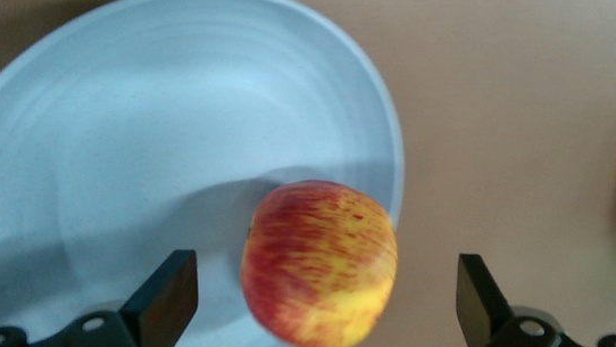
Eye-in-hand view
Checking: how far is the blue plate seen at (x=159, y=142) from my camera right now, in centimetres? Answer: I'd estimate 19.0 cm.
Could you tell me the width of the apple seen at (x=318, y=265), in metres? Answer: Looks like 0.066 m.
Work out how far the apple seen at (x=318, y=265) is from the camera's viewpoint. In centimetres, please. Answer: Depth: 17.1 cm.
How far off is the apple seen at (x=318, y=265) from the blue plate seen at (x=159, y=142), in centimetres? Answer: Approximately 8.7 cm.
